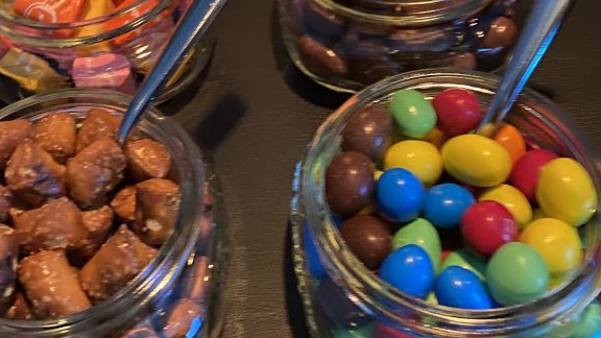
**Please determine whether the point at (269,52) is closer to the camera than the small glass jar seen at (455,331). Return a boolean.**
False

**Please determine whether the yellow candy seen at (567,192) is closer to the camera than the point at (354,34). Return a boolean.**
True

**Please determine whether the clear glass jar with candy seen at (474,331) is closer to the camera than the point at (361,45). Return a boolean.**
True

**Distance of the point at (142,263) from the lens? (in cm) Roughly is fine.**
Depth: 34 centimetres.

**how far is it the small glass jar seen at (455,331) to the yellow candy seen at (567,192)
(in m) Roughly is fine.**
0.05 metres or so.

